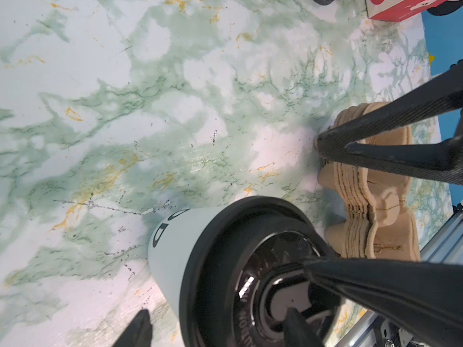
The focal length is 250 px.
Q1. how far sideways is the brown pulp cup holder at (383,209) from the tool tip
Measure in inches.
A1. 7.3 inches right

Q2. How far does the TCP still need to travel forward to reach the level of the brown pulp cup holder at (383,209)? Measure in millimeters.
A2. 168 millimeters

